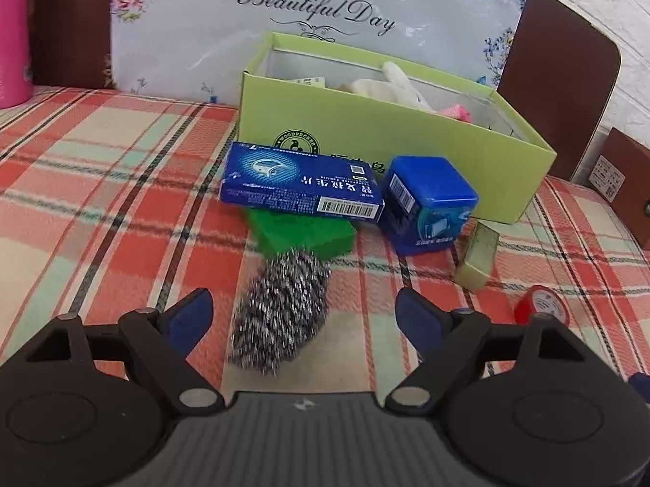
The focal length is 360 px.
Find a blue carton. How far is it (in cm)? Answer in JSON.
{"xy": [280, 180], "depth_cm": 23.6}
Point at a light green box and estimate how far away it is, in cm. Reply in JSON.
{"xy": [503, 158], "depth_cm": 26.9}
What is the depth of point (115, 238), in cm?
21.6
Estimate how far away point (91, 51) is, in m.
0.369
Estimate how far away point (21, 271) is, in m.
0.173
